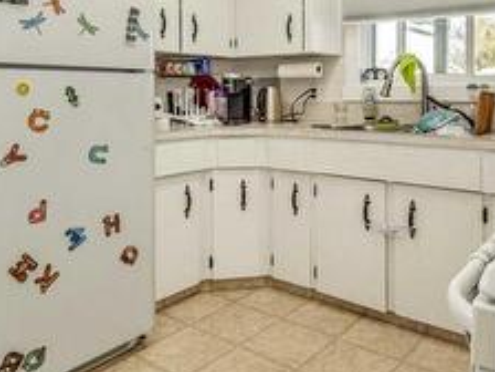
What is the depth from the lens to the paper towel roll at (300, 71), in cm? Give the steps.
Opposite edges: (276, 71), (323, 70)
Actual span parallel to the image plane ≈ 28.8 cm
Span in pixels = √((323 - 276)² + (71 - 70)²) = 47 px
Focal length ≈ 510 px
Distance from the camera = focal length × actual span / span in pixels = 510 × 28.8 / 47 = 312.5 cm
